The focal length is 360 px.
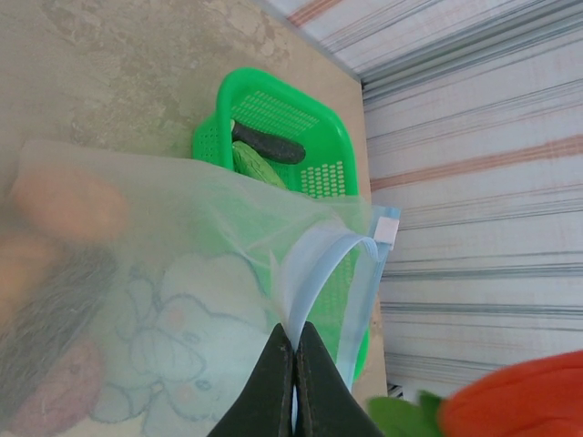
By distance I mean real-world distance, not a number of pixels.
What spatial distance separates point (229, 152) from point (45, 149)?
0.521 ft

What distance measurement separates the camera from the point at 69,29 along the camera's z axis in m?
0.332

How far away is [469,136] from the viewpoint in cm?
75.3

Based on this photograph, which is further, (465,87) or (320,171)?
(465,87)

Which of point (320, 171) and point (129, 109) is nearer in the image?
point (129, 109)

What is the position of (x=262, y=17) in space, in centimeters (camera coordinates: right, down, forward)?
(-4.1, -32.2, 57.2)

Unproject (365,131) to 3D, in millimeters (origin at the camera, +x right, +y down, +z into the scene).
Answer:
(198, -216, 903)

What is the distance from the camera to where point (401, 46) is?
30.31 inches

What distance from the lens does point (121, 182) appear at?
1.135ft

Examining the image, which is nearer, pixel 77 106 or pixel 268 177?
pixel 77 106

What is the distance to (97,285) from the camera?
312mm

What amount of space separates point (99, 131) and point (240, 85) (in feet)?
0.487

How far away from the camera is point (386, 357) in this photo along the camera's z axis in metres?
0.828

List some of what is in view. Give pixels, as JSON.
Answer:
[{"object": "clear bag", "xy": [173, 273]}]

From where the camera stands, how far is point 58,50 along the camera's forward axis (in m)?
0.323

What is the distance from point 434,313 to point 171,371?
0.621 meters

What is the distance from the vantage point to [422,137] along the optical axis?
2.671 ft

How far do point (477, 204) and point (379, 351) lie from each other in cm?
37.0
